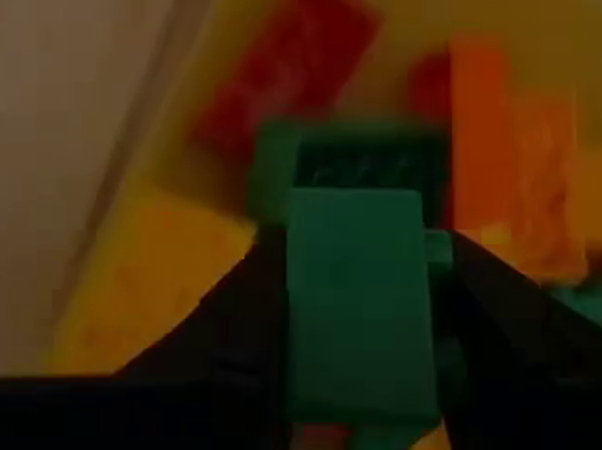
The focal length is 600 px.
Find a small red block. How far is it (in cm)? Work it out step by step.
Pixel: (297, 65)
Opposite edges: (250, 46), (333, 103)
Size in pixels = sqrt((333 - 250)^2 + (103 - 46)^2) = 101 px
True size: about 3.0 cm
Distance from the camera = focal length * true size / size in pixels = 600 * 3.0 / 101 = 17.8 cm
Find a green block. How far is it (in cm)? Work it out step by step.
Pixel: (360, 308)
Opposite edges: (363, 189), (363, 423)
Size in pixels = 423 - 189 = 234 px
True size: about 3.2 cm
Distance from the camera = focal length * true size / size in pixels = 600 * 3.2 / 234 = 8.2 cm
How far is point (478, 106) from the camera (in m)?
0.184
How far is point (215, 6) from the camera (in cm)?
20.3
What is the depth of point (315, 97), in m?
0.183
